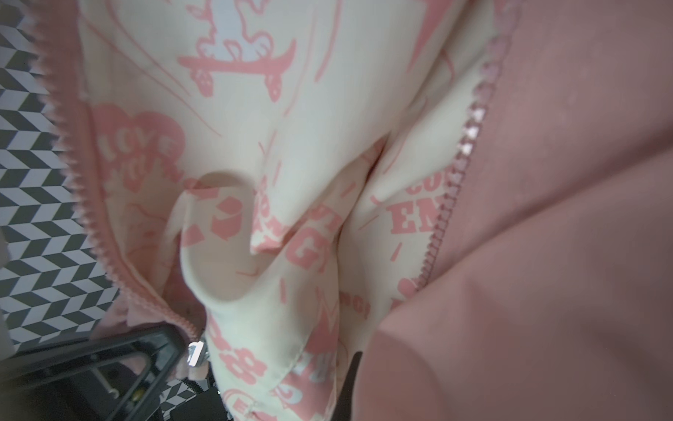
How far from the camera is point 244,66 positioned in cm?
8.1

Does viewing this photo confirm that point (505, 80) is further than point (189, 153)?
No

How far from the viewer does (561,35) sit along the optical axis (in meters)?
0.045

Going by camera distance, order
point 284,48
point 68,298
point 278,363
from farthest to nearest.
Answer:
1. point 68,298
2. point 278,363
3. point 284,48

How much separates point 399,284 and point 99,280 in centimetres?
70.0

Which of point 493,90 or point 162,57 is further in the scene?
point 162,57

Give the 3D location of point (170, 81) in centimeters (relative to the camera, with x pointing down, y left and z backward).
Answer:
(-4.0, 5.5, -9.1)

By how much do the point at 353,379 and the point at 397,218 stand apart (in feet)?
0.174

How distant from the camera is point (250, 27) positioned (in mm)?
74

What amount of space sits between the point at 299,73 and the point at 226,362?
103 millimetres

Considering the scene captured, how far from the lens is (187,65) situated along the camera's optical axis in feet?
0.286

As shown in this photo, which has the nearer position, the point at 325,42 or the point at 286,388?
the point at 325,42

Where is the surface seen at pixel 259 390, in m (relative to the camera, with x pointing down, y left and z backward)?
(0.071, 0.032, -0.105)

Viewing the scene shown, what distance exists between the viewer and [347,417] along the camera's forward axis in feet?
0.218

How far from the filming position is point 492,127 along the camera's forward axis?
0.055 m

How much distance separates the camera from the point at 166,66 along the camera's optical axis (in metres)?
0.088

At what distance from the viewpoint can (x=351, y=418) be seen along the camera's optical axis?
6.5cm

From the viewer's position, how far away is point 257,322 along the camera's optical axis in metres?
0.088

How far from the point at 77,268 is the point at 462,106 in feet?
2.393

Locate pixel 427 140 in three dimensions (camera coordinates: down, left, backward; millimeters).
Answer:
(-17, -24, -63)

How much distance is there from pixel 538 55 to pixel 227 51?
3.24 inches

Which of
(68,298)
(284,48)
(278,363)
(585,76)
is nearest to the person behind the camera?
(585,76)
